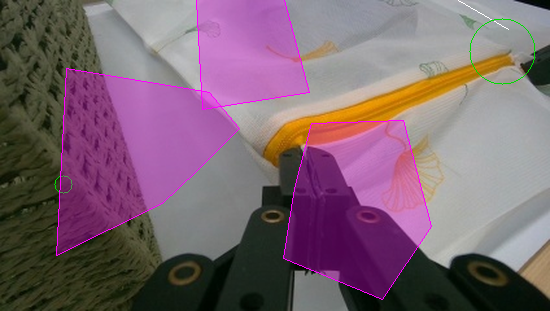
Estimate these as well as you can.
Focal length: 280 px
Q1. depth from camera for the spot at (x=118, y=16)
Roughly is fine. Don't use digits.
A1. Thirty-five centimetres.

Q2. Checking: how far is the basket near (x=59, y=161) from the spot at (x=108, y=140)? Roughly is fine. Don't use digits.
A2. Nine centimetres.

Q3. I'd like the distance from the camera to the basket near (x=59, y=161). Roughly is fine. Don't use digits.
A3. Seven centimetres.

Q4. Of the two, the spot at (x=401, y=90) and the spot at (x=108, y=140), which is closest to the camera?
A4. The spot at (x=108, y=140).

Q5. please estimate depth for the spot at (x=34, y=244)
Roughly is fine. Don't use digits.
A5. Eight centimetres.

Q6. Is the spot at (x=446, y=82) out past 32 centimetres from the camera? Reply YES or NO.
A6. NO.

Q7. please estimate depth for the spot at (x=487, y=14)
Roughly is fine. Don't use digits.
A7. Thirty-five centimetres.

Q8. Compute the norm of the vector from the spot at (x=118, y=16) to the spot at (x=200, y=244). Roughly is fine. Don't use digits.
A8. Thirty-four centimetres.

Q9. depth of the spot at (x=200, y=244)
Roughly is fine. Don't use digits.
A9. Fifteen centimetres.

